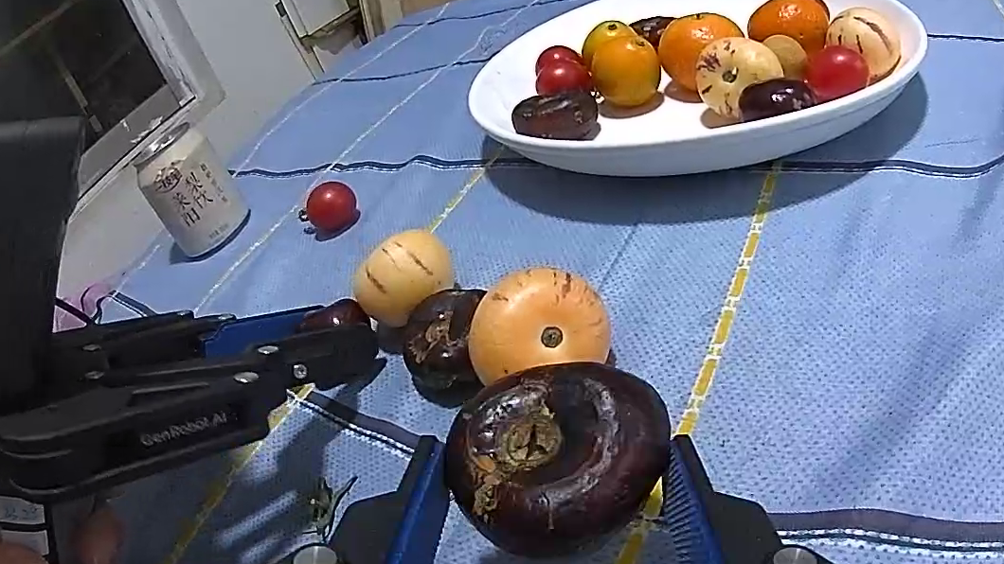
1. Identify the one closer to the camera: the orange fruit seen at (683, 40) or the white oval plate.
the orange fruit
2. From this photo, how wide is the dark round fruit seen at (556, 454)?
4.6 centimeters
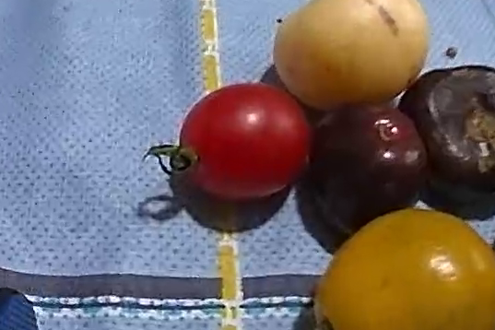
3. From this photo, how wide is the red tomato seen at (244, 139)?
3.0 centimeters
